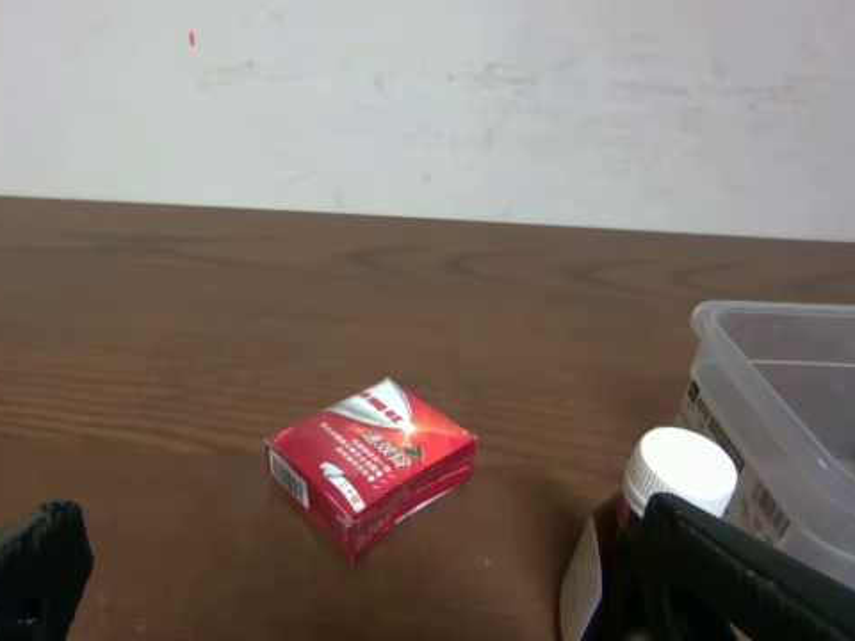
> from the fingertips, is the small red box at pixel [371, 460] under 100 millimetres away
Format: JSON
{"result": false}
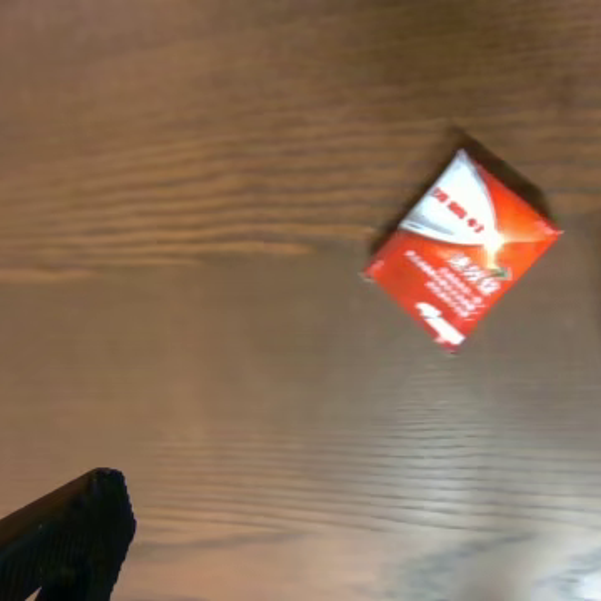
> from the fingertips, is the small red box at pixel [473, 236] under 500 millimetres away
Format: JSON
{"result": true}
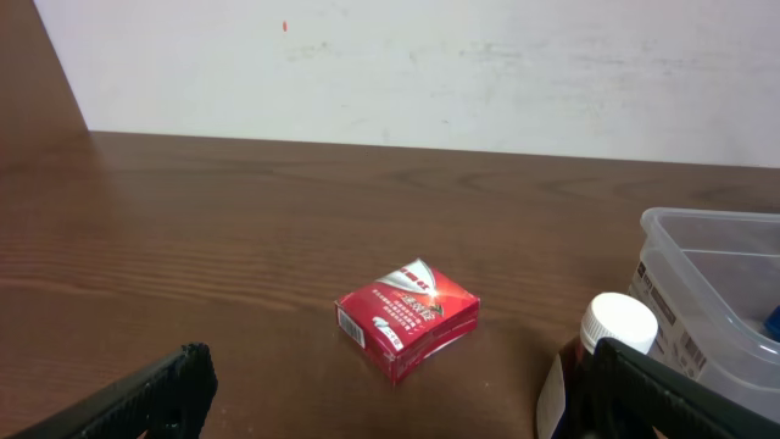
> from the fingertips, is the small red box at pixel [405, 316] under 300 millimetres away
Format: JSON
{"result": true}
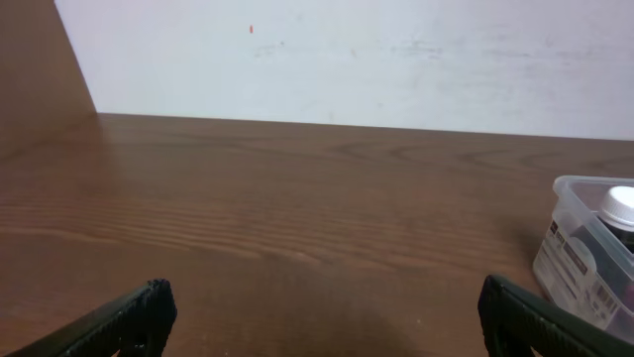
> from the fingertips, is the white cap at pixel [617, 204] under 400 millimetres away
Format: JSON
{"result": true}
